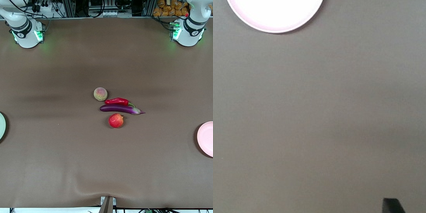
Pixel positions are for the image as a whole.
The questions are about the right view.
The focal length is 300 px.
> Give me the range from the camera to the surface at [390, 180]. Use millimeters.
692
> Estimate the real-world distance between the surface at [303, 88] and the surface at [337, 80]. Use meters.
0.072
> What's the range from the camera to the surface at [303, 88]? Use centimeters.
63.8
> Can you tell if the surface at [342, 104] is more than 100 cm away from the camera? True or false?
false
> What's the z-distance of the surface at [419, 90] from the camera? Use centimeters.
64.7
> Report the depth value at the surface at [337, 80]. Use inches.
25.0
